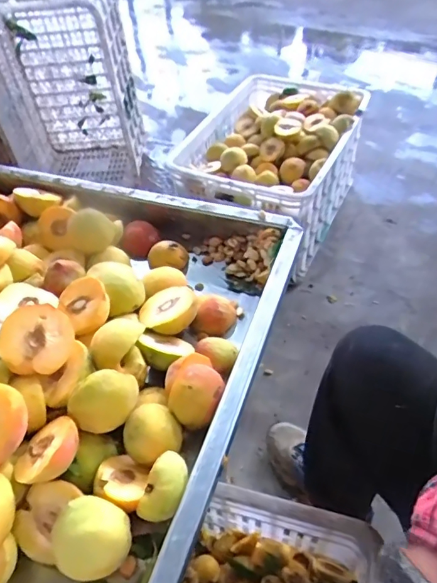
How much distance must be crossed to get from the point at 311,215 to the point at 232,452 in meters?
0.569

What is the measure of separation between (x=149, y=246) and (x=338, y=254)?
0.710 meters

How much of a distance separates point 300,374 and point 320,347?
3.32 inches

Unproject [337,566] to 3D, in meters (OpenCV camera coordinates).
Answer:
(0.150, 0.346, 0.574)

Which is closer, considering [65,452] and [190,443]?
[65,452]

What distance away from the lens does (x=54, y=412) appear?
43.6cm

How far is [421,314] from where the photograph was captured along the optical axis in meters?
1.065

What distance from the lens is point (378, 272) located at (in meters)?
1.180

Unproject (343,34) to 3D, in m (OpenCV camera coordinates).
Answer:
(0.698, -1.432, 2.533)

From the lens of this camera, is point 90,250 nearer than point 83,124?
Yes

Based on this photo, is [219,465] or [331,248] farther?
[331,248]

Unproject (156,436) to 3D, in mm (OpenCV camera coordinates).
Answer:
(-58, 135, 422)

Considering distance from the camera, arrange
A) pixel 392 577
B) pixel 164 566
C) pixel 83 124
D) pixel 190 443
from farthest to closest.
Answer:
pixel 83 124, pixel 190 443, pixel 164 566, pixel 392 577

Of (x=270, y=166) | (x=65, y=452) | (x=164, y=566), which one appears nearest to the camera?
(x=164, y=566)

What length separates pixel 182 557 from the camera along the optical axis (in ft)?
1.149

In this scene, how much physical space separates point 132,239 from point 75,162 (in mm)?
1042

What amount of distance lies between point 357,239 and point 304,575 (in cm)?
93.3

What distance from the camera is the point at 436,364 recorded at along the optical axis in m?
0.437

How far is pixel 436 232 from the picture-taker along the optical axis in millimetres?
1274

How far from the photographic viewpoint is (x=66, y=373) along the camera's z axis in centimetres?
44.3

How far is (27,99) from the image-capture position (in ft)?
4.735

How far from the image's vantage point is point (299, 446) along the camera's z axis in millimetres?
782

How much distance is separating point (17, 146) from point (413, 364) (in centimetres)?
132.0
